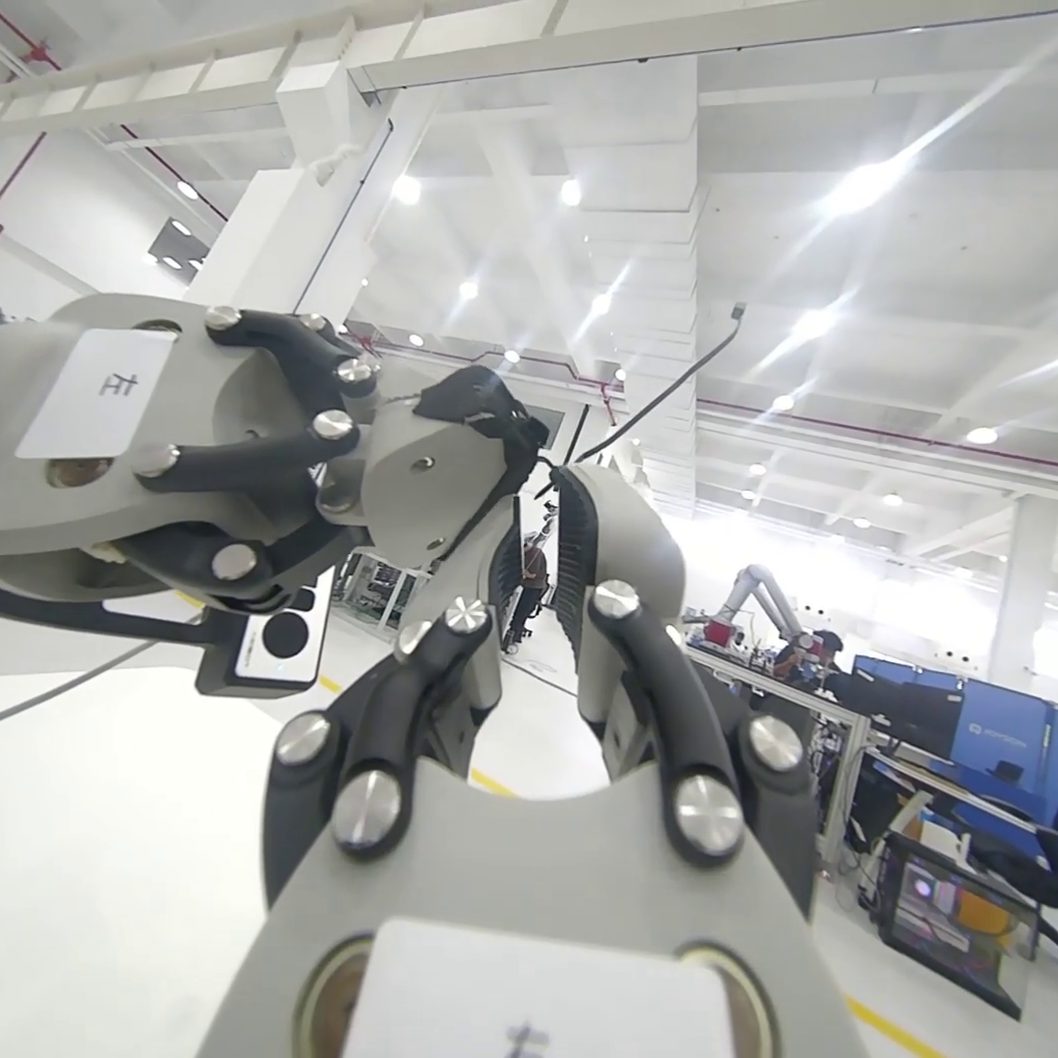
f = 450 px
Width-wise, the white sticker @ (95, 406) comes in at 2.2 centimetres.
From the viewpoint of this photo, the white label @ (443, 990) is 4.5 centimetres away.
